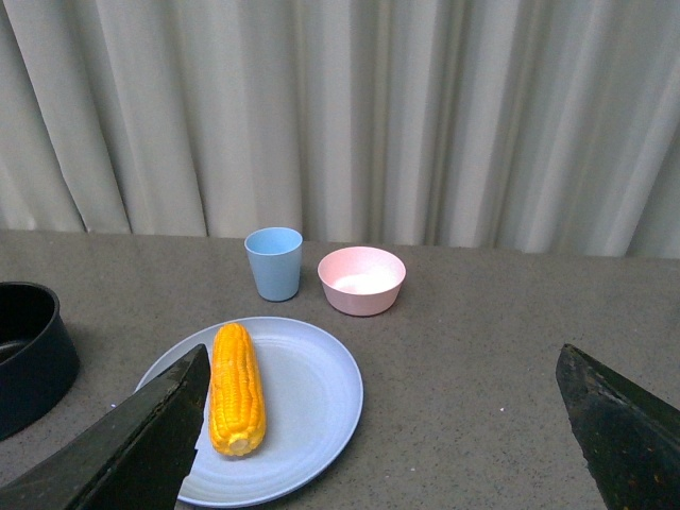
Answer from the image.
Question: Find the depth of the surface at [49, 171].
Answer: It's about 71.9cm away.

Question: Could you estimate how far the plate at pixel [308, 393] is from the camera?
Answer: About 44.0cm.

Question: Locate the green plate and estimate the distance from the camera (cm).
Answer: This image doesn't seem to have a green plate in it.

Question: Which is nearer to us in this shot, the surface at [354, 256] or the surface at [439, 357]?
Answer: The surface at [439, 357], by the look of it.

